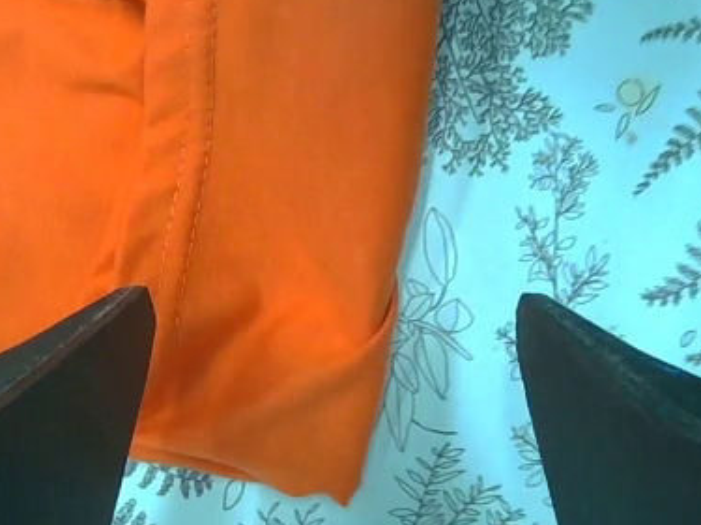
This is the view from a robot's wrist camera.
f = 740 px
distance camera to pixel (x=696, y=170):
19.9 cm.
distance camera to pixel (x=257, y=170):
17.3 cm.
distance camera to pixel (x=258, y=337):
17.9 cm.
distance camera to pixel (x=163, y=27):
16.8 cm.
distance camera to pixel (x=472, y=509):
19.5 cm.
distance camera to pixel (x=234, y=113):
16.9 cm.
